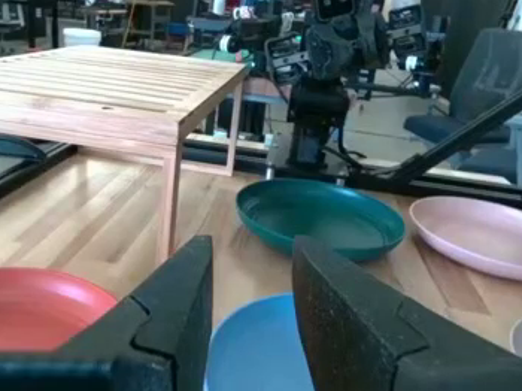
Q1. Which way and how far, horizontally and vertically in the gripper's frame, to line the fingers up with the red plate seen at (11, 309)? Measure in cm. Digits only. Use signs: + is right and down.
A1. [-16.9, 17.0]

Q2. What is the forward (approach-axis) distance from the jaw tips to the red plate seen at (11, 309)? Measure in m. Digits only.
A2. 0.218

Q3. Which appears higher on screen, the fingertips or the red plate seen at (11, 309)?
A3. the fingertips

